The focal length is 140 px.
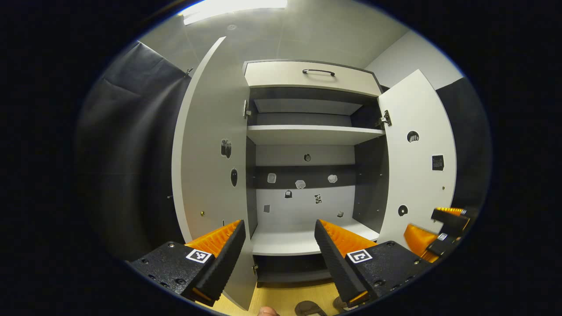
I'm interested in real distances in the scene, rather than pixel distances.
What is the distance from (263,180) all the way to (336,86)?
0.603 metres

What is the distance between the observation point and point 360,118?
62.9 centimetres

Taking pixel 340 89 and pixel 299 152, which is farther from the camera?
pixel 299 152

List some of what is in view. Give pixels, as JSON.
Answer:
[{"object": "dark handle", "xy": [318, 71]}, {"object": "shoe cabinet", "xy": [308, 133]}]

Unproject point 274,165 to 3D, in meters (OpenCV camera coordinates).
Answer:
(-0.029, 0.032, 0.712)

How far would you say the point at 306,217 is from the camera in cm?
69.3

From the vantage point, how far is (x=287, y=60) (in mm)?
471

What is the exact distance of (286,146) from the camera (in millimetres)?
714

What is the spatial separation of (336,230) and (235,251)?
103 millimetres

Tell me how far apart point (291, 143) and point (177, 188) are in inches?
23.70

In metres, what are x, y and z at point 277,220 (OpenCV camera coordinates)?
(-0.014, 0.379, 0.700)

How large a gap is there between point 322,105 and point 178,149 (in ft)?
2.165

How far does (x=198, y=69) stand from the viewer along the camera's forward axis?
15.1cm

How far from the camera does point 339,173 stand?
2.287 ft

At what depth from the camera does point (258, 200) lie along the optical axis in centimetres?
70.8

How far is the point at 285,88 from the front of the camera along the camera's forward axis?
0.475 meters

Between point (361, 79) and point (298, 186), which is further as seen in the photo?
point (298, 186)
